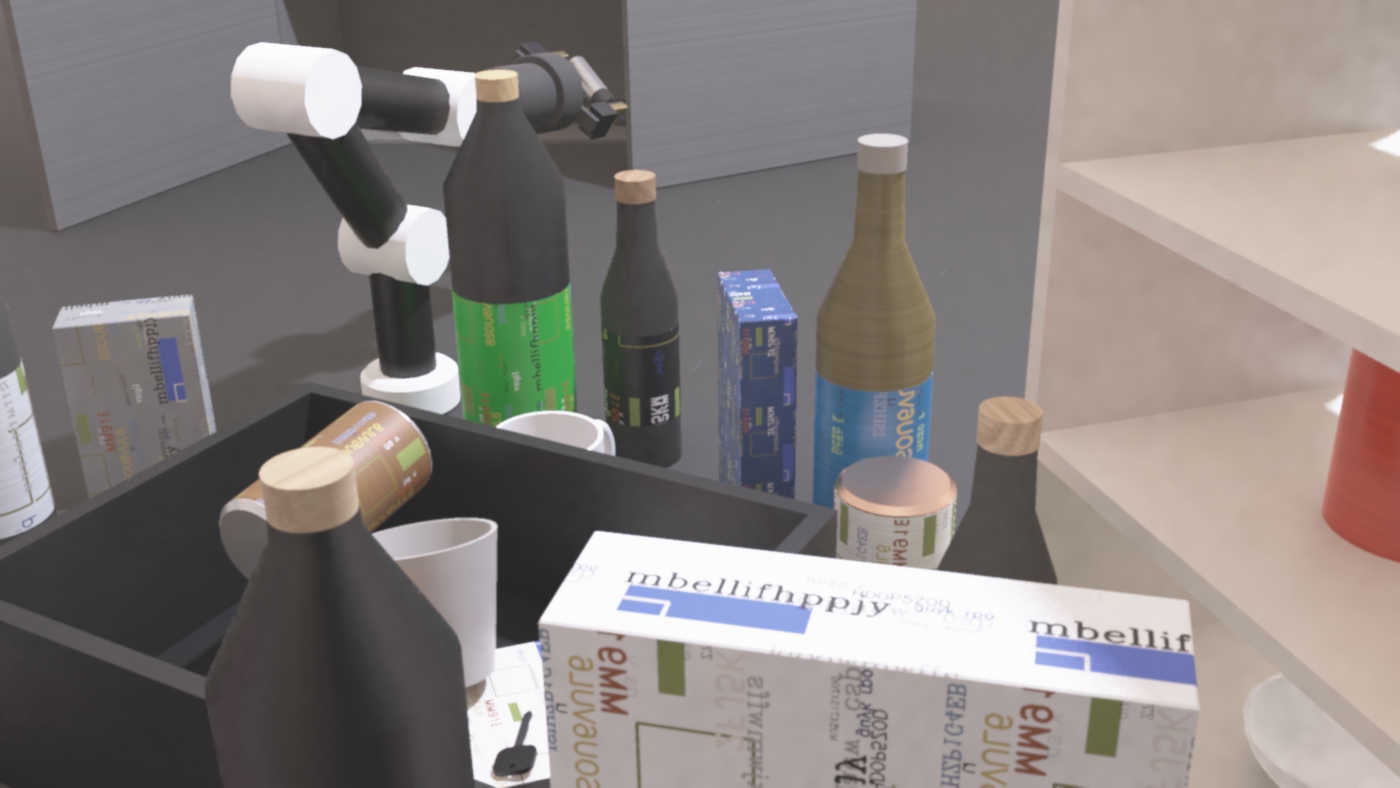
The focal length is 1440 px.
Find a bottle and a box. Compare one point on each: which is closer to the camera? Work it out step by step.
Bottle: pixel (873, 333), depth ≈ 89.0 cm
Box: pixel (132, 384), depth ≈ 98.7 cm
Compare the depths: 89.0 < 98.7
Closer: bottle
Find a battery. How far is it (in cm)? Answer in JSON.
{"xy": [591, 82], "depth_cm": 142.2}
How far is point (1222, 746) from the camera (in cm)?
79.9
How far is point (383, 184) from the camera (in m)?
1.126
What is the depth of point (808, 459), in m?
1.148
